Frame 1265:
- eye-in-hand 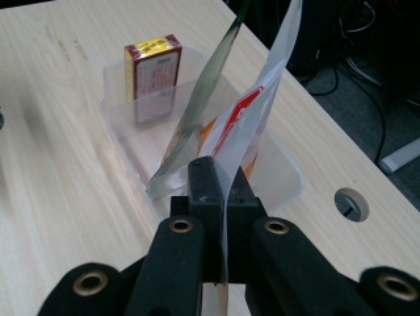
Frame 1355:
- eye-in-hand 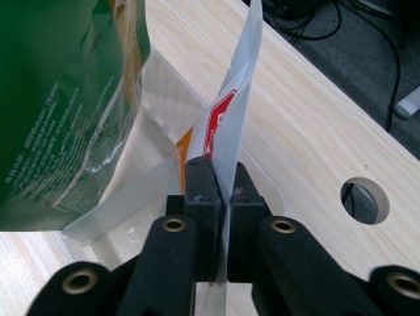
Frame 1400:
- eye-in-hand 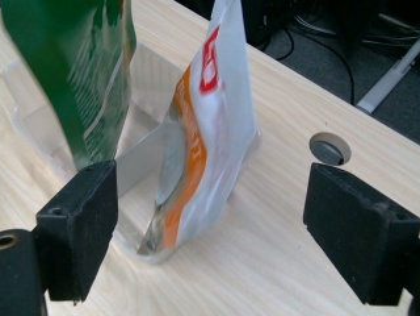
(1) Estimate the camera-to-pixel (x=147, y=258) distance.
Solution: 256 mm from the camera.
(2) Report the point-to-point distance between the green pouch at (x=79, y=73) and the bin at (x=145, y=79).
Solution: It comes to 188 mm.
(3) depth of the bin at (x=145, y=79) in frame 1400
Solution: The depth is 325 mm.
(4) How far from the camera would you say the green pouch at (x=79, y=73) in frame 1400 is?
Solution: It's 143 mm away.
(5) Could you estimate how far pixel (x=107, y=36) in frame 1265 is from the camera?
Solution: Its depth is about 473 mm.
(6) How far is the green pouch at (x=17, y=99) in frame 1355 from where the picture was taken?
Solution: It's 77 mm away.
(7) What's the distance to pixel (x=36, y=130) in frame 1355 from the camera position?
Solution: It's roughly 91 mm from the lens.
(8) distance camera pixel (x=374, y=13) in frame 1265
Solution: Somewhere near 1496 mm.
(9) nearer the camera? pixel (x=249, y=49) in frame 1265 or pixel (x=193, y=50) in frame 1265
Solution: That's pixel (x=193, y=50) in frame 1265.
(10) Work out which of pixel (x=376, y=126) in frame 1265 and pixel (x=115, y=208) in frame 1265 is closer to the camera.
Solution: Pixel (x=115, y=208) in frame 1265, by the look of it.
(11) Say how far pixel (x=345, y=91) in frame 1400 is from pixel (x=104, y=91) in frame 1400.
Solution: Roughly 1421 mm in a straight line.
